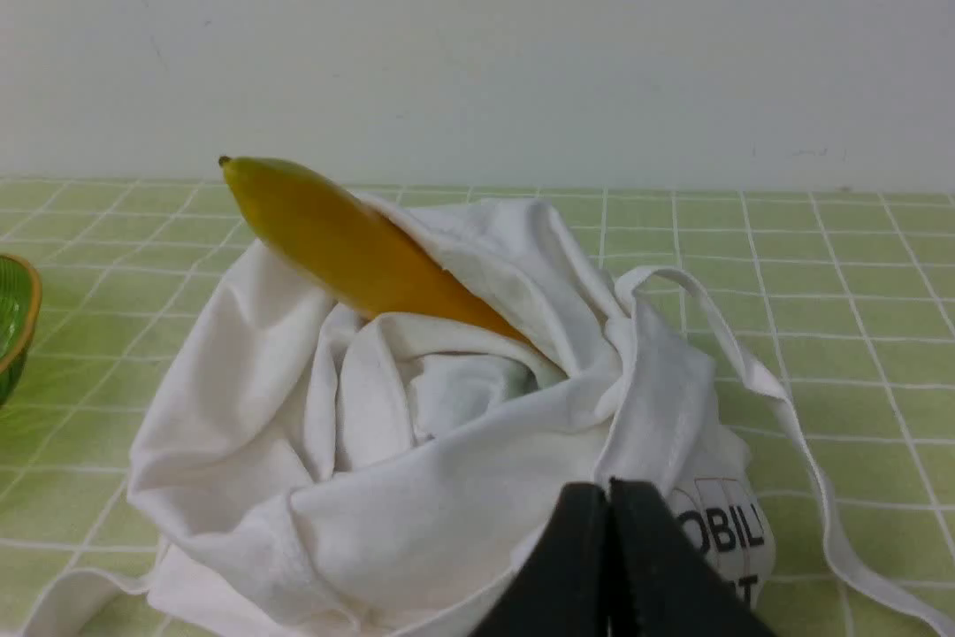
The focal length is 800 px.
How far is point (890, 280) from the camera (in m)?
0.467
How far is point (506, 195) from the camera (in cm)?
55.7
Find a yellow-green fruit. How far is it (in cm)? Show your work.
Location: (332, 235)
Edges: (337, 297), (392, 223)
Size in pixels = √((392 - 337)² + (297 - 223)²) = 92 px
True size ≈ 3.5 cm
Distance from the camera = focal length × true size / size in pixels = 800 × 3.5 / 92 = 30.4 cm
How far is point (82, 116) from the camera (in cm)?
55.3
